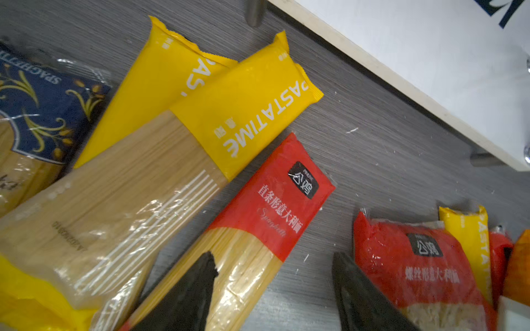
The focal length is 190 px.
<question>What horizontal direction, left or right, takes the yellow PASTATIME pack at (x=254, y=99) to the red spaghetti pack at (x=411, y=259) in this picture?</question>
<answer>Right.</answer>
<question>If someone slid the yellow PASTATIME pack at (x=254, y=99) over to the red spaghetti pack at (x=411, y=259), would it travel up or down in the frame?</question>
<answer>Down.</answer>
